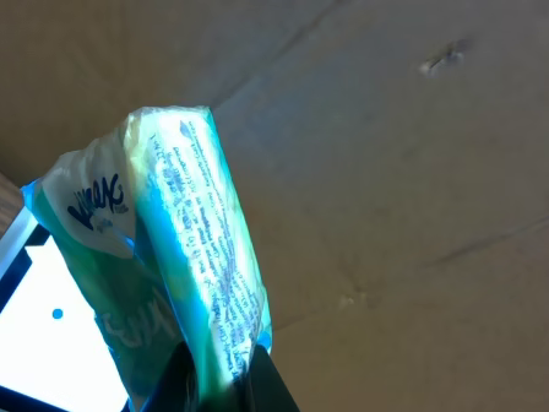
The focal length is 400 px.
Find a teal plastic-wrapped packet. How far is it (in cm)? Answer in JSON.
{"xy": [134, 200], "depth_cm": 7.5}
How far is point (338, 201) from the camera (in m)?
0.207
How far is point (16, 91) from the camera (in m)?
0.218
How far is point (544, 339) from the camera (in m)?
0.227
